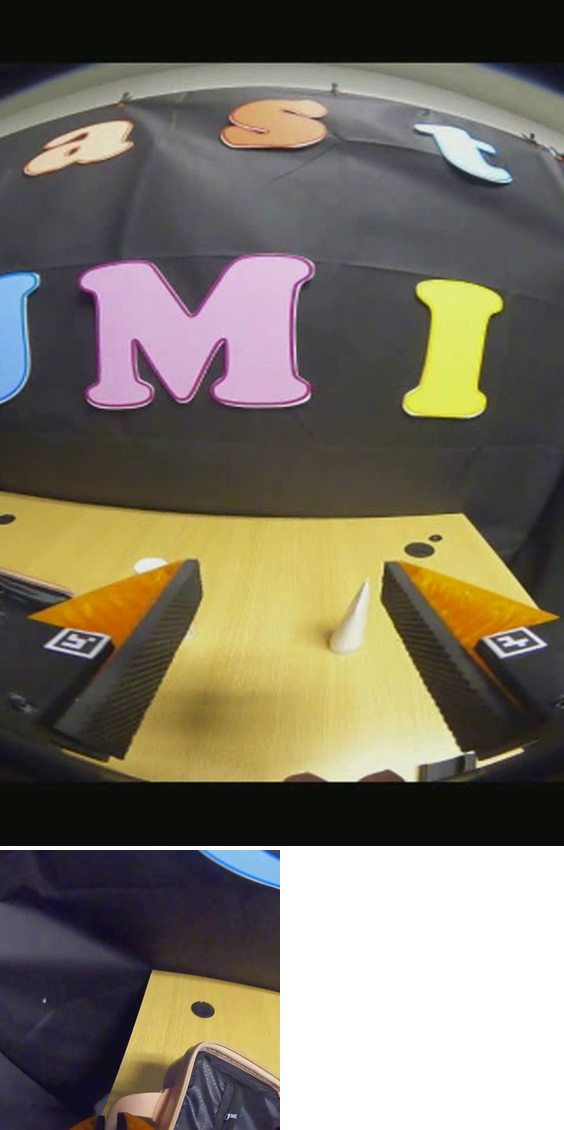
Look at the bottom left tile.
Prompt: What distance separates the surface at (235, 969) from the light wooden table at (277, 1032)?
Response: Around 19.2 centimeters

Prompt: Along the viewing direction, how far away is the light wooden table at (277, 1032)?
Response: Around 38.1 centimeters

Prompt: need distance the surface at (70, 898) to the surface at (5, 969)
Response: Around 20.4 centimeters

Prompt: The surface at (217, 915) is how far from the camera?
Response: Around 34.1 centimeters

